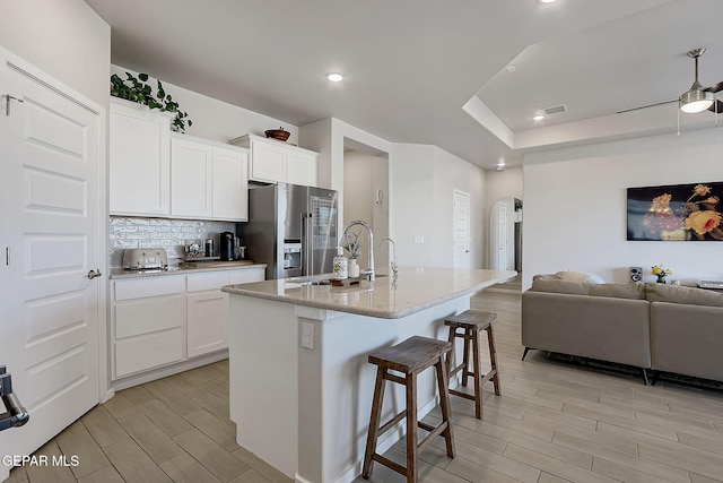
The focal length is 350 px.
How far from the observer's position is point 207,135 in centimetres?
382

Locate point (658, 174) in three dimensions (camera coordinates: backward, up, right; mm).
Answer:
(-5086, 982, 4368)

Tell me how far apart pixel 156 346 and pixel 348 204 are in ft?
13.0

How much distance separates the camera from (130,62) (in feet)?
10.1

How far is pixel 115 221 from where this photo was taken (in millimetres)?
3098

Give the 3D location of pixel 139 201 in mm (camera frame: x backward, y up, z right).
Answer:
(-2949, 338, -1896)

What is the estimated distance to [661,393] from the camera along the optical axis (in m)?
2.71

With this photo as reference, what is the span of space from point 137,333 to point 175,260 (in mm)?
953

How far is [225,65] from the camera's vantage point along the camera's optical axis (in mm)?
3094

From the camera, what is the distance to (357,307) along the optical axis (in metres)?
1.42

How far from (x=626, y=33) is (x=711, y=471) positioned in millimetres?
3249

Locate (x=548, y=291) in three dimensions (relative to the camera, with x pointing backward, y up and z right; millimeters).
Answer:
(-3316, -477, 1796)

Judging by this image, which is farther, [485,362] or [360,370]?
[485,362]

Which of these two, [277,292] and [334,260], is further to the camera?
[334,260]

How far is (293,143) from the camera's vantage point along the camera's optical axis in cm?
468

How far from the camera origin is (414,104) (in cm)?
399

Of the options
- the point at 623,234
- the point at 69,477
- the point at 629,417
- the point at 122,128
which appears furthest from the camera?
the point at 623,234

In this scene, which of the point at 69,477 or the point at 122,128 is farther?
the point at 122,128

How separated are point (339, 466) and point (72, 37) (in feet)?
9.90

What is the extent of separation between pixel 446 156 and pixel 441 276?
4.18m

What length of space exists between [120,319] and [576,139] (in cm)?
621

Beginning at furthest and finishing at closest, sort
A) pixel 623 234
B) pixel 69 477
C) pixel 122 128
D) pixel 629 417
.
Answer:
pixel 623 234 → pixel 122 128 → pixel 629 417 → pixel 69 477

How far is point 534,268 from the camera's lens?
5988 millimetres
